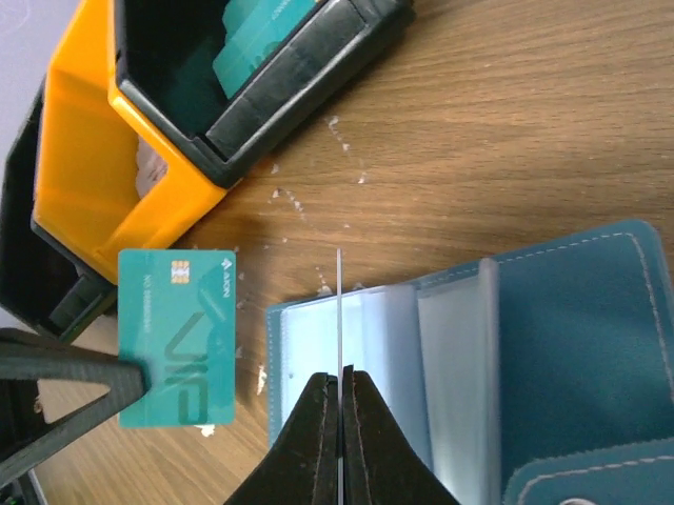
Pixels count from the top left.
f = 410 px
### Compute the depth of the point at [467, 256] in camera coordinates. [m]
0.145 m.

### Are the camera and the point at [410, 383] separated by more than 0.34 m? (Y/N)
N.

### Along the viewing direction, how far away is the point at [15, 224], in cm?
33.8 cm.

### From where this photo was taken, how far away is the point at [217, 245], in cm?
25.6 cm.

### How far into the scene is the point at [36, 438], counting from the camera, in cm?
18.0 cm.

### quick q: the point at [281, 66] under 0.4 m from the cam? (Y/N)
Y.

